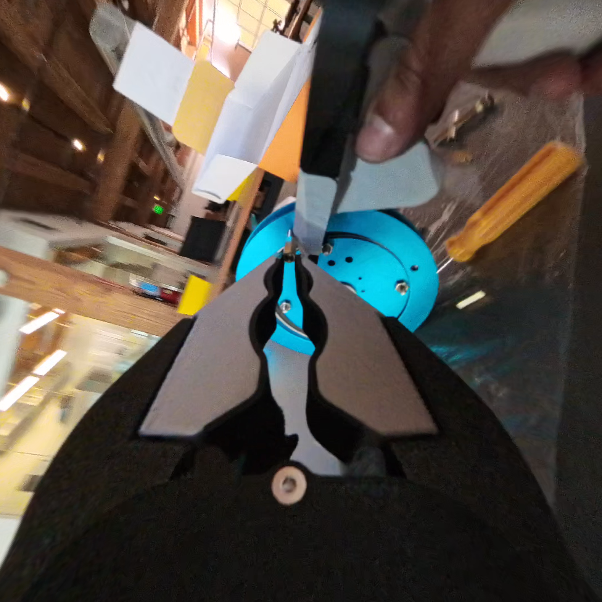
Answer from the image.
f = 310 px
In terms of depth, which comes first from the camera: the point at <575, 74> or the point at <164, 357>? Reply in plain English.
The point at <575, 74> and the point at <164, 357> differ in depth, and the closer of them is the point at <164, 357>.

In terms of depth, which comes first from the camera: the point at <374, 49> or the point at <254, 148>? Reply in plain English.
The point at <374, 49> and the point at <254, 148> differ in depth, and the closer of them is the point at <374, 49>.

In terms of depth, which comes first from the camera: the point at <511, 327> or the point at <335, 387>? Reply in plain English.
The point at <511, 327> and the point at <335, 387> differ in depth, and the closer of them is the point at <335, 387>.

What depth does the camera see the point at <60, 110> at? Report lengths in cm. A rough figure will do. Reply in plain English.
The camera is separated from the point at <60, 110> by 440 centimetres.

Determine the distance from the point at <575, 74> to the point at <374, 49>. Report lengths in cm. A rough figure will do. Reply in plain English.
The distance from the point at <575, 74> to the point at <374, 49> is 7 centimetres.

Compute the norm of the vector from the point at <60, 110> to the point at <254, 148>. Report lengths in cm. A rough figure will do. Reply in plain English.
Between the point at <60, 110> and the point at <254, 148>, the distance is 570 centimetres.

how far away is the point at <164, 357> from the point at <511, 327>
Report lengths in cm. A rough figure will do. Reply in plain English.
Measured in 3D, the distance from the point at <511, 327> to the point at <164, 357> is 16 centimetres.

